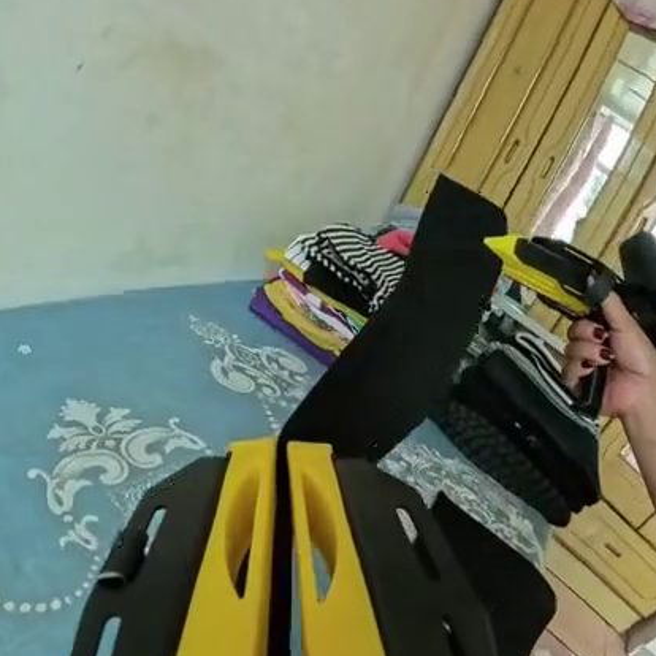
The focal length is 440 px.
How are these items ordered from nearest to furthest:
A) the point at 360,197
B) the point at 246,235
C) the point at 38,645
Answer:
1. the point at 38,645
2. the point at 246,235
3. the point at 360,197

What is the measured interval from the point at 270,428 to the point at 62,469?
0.35m

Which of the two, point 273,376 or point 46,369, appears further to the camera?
point 273,376

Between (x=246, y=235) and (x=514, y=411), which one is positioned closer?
(x=514, y=411)

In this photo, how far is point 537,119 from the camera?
1.56 meters

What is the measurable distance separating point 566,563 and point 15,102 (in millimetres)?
2344

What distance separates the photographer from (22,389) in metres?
0.55

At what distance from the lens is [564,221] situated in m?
1.59

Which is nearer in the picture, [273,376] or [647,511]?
[273,376]

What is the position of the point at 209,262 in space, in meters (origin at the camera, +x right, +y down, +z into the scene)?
(-0.301, -0.180, 1.154)

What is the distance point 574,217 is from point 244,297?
1.26 metres

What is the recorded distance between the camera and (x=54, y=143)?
656mm

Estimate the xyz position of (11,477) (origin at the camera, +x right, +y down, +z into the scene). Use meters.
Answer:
(-0.370, 0.154, 0.415)

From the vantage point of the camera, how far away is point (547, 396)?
110.3cm

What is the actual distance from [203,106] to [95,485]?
2.546 ft

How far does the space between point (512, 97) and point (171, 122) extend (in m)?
1.34

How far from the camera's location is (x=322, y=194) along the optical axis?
4.648 feet

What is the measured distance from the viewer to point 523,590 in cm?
62.8

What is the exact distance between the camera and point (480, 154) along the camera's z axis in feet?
5.52

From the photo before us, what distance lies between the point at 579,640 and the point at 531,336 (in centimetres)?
124.0

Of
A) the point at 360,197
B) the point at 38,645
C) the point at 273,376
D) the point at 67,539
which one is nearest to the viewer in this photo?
the point at 38,645

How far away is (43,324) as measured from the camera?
2.288 feet

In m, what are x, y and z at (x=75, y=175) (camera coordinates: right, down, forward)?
(-0.437, -0.302, 0.722)
